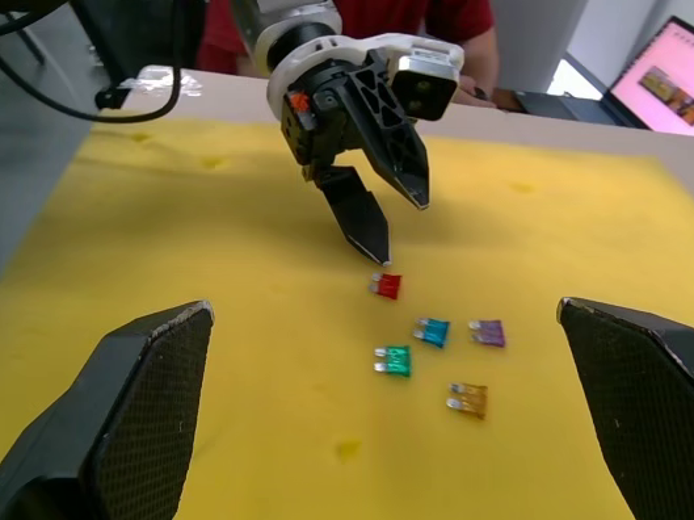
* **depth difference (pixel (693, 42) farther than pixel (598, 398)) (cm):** 102.1
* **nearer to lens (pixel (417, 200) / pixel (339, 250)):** pixel (417, 200)
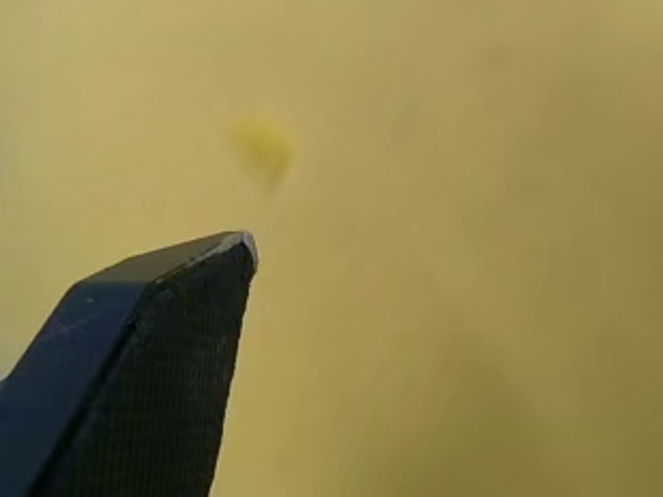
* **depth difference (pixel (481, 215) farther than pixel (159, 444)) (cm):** 9.6
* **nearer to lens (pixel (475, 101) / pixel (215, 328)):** pixel (215, 328)
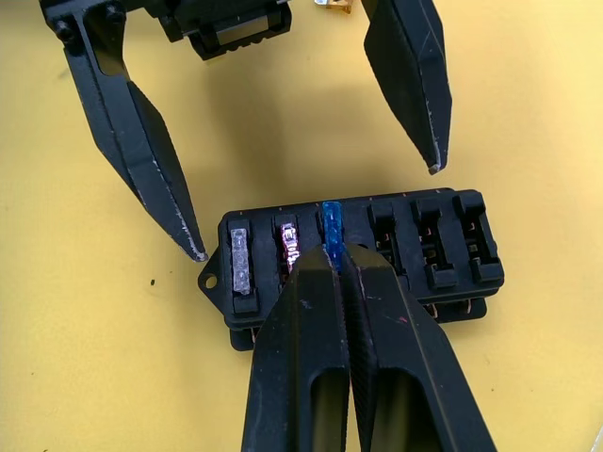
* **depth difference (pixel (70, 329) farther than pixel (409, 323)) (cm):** 6.8
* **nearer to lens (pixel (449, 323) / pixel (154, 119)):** pixel (154, 119)
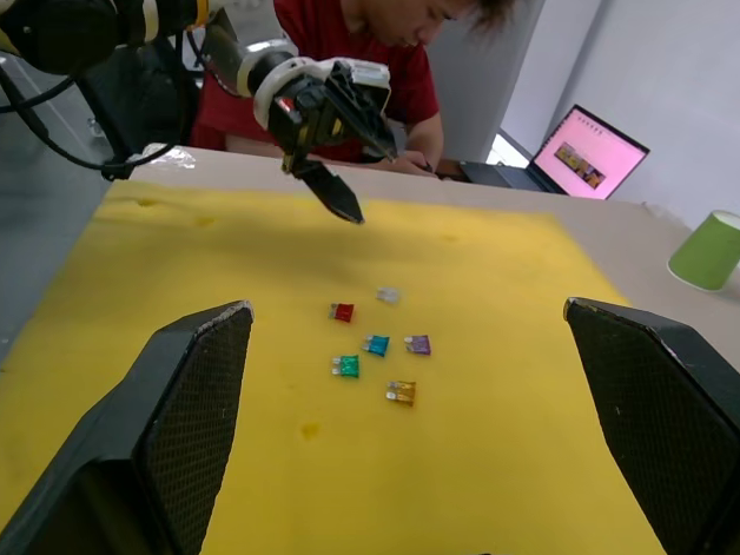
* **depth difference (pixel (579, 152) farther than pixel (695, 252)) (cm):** 68.1
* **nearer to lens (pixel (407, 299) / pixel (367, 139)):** pixel (367, 139)
